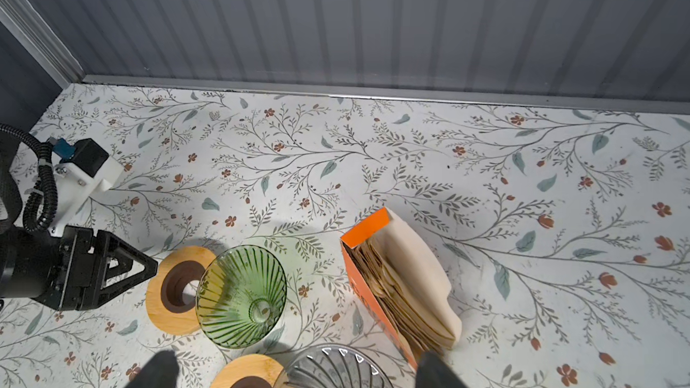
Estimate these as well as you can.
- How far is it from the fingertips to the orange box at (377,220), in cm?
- 24.3 cm
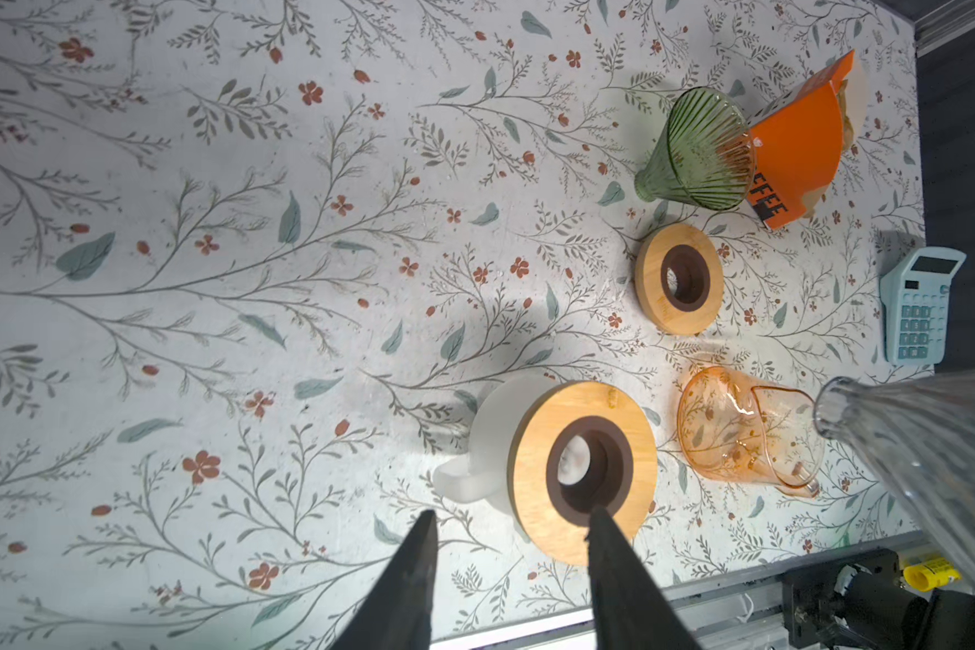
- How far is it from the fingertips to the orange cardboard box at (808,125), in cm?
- 42.2 cm
